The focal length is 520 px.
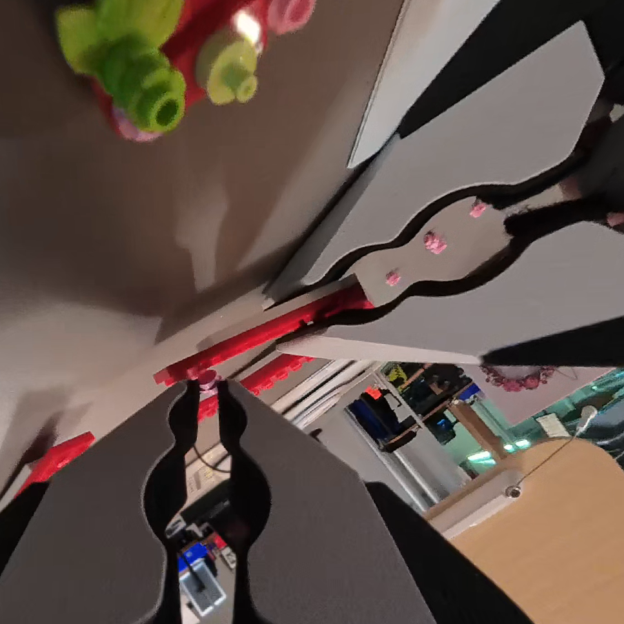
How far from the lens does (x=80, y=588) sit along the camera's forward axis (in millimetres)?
63

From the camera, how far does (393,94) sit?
142mm

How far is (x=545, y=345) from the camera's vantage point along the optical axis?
0.487 ft

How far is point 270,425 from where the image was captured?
0.109 metres

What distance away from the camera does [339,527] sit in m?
0.082

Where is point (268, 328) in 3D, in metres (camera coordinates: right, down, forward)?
(-0.015, 0.007, 0.162)

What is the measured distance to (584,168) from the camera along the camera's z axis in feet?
0.575

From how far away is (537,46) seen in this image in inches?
5.64

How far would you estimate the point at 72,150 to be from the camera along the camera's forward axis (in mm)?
81

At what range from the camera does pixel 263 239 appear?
0.154 meters
